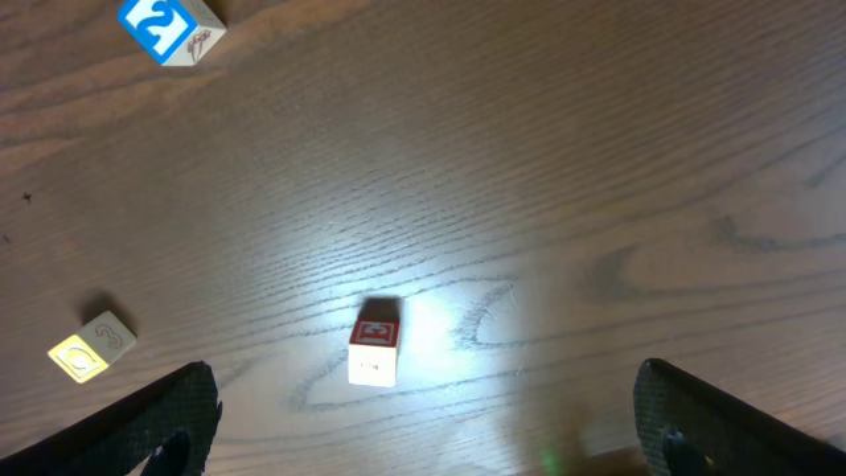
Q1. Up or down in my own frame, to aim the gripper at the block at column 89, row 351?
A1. Down.

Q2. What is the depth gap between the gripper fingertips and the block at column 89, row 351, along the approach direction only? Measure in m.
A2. 0.147 meters.

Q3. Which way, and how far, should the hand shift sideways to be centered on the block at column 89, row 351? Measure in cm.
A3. 21.6 centimeters left.

